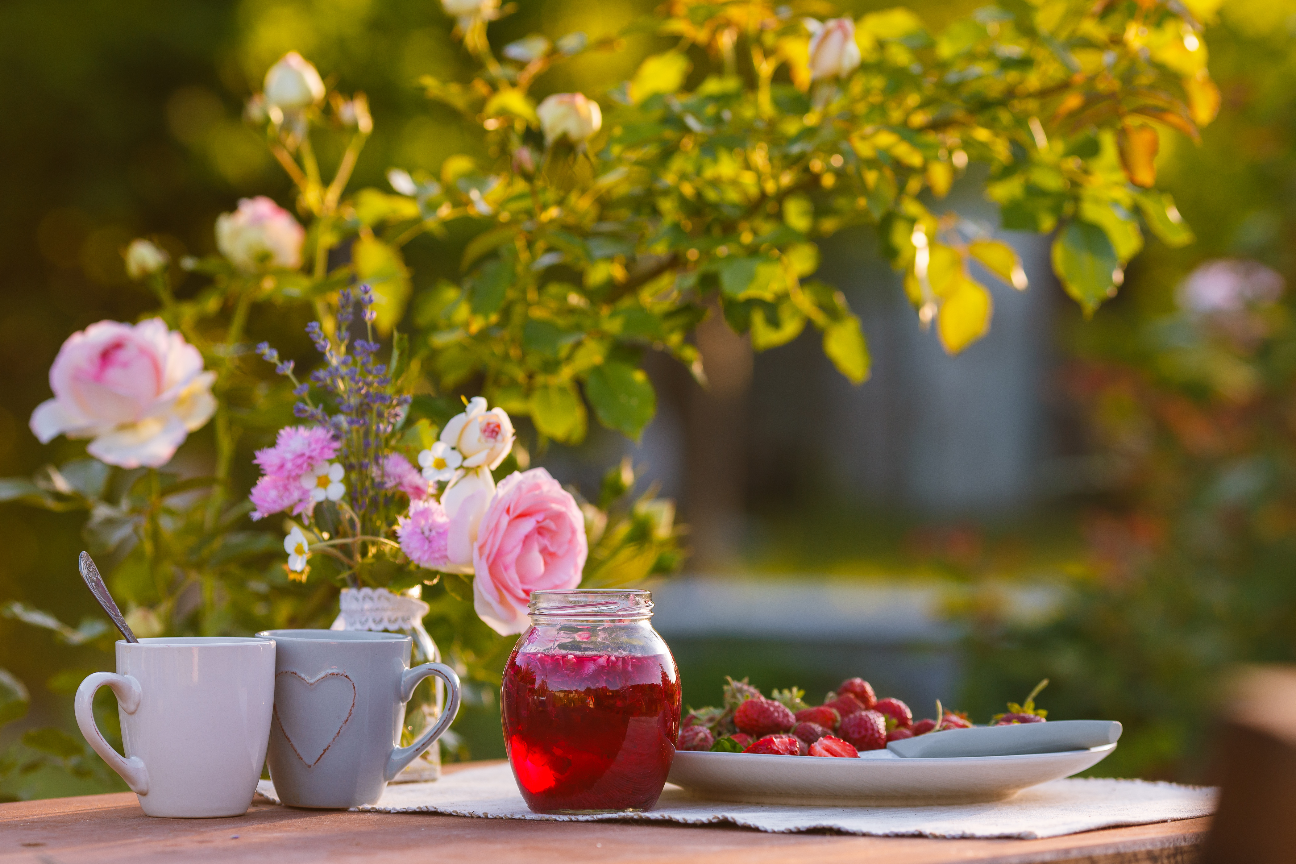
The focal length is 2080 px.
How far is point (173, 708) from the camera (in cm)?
109.2
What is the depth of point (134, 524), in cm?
145.7
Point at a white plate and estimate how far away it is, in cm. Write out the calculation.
Position in the image: (871, 775)
Edges: (669, 779), (1112, 748)
Span in the image = sqrt((1112 - 669)^2 + (779 - 748)^2) = 444 px
Real span ≈ 24.0 cm
Depth = focal length * real span / span in the image = 2080 * 24.0 / 444 = 112.4 cm
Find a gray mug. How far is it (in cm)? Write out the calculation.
Position in the image: (344, 712)
Edges: (300, 806), (383, 635)
Span in the image = sqrt((383 - 300)^2 + (806 - 635)^2) = 190 px
Real span ≈ 10.3 cm
Depth = focal length * real span / span in the image = 2080 * 10.3 / 190 = 112.8 cm
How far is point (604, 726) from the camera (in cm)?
108.5
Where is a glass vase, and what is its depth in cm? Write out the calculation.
Position in the image: (423, 650)
Edges: (379, 588), (438, 777)
Span in the image = sqrt((438 - 379)^2 + (777 - 588)^2) = 198 px
Real span ≈ 11.6 cm
Depth = focal length * real span / span in the image = 2080 * 11.6 / 198 = 121.9 cm
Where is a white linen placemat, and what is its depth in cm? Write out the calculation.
Position in the image: (885, 823)
Edges: (257, 790), (1209, 810)
Span in the image = sqrt((1209 - 257)^2 + (810 - 790)^2) = 952 px
Real span ≈ 51.3 cm
Depth = focal length * real span / span in the image = 2080 * 51.3 / 952 = 112.1 cm
